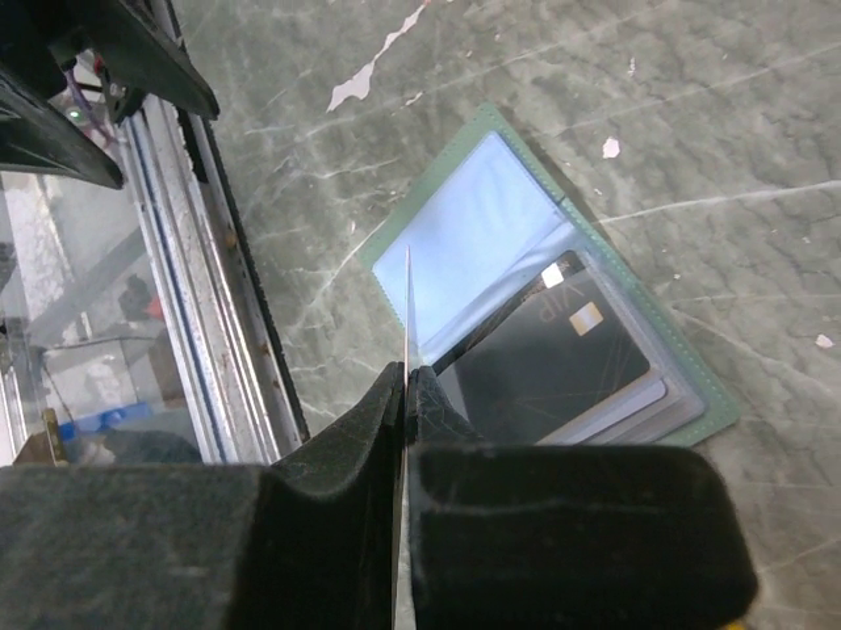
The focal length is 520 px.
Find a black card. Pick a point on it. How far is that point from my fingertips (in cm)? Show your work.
Where the fingertips would meet: at (419, 369), depth ≈ 14.9 cm
Black card: at (556, 351), depth ≈ 19.3 cm
Ahead = object depth - fingertip depth = 19.3 - 14.9 = 4.4 cm
Right of the fingertips ≈ 5.0 cm
Down from the fingertips ≈ -0.2 cm
Total distance = √(ahead² + right² + down²) = √(4.4² + 5.0² + (-0.2)²) = 6.7 cm
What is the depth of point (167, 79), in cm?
21.4
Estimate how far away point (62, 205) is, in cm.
55.1
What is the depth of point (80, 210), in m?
0.520
